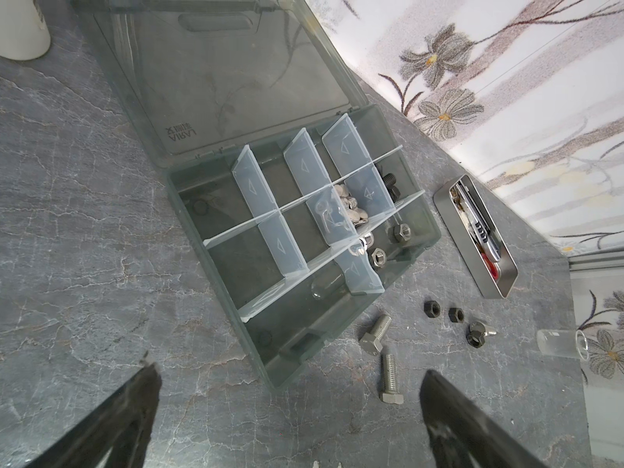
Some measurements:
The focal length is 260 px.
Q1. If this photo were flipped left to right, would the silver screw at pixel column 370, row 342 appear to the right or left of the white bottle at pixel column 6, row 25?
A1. Left

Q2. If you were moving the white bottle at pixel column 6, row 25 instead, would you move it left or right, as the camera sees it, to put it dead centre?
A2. Right

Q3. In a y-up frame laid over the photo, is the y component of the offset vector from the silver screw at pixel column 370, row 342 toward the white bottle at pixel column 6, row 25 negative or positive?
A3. Positive

